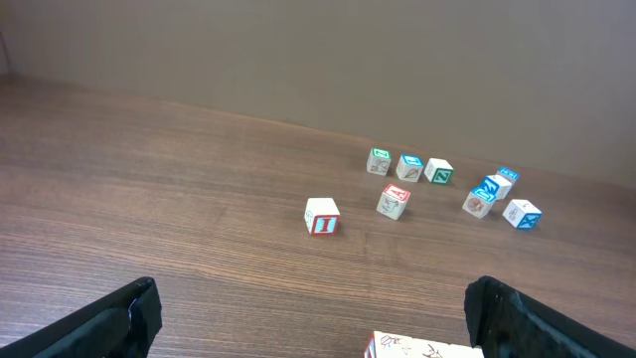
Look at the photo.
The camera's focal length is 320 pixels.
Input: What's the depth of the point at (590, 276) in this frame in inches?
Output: 15 inches.
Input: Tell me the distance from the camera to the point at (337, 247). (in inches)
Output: 14 inches.
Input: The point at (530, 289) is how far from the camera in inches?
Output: 14 inches.
